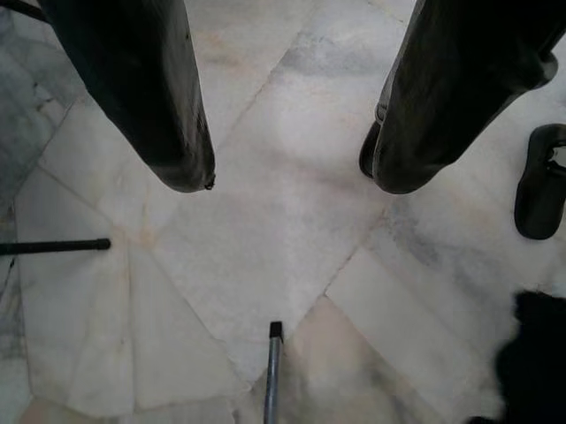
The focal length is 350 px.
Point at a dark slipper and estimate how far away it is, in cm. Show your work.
Pixel: (540, 181)
Opposite edges: (539, 126), (539, 239)
Span in pixels = 239 - 126 = 113 px
True span ≈ 18.4 cm
Distance from the camera = focal length * true span / span in pixels = 350 * 18.4 / 113 = 57.0 cm
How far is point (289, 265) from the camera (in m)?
0.624
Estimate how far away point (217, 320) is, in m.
0.645
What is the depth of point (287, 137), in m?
0.625
